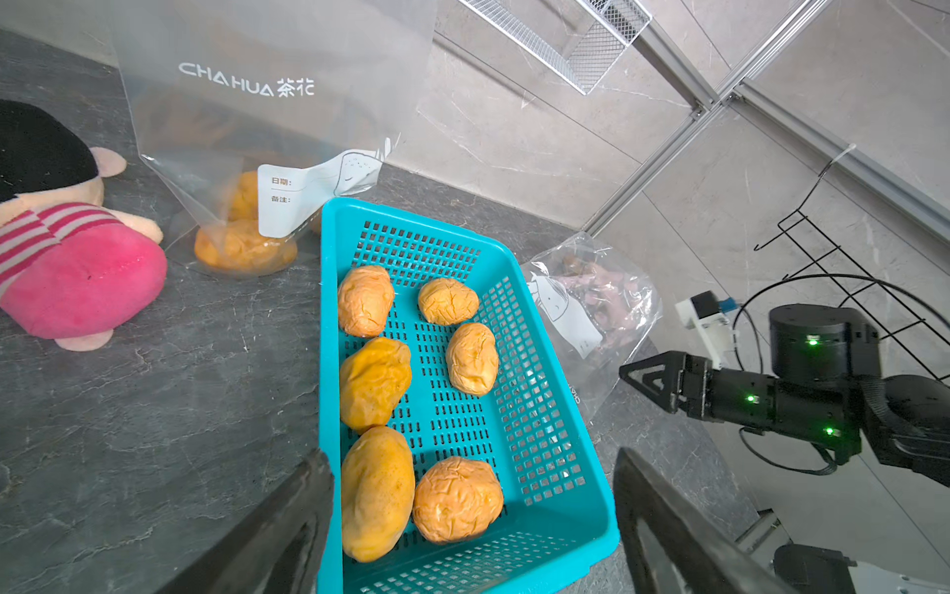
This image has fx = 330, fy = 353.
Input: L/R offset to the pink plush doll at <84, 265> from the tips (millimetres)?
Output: Left 288 mm.
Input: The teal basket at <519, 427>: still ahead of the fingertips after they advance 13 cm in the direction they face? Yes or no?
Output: Yes.
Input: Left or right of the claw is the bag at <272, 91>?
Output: Left.
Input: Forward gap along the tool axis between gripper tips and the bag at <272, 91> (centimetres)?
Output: Roughly 19.5 cm.
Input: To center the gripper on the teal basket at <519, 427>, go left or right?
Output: Right.
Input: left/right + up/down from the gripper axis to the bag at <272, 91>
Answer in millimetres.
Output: Left 138 mm, up 95 mm.
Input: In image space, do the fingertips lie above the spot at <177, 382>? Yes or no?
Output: No.
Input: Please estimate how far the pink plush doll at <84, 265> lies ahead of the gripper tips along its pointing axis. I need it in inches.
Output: Roughly 6.4 in.
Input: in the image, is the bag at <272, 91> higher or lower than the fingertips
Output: Higher.
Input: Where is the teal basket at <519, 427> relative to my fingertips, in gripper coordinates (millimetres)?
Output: Right 54 mm, down 231 mm, forward 216 mm.
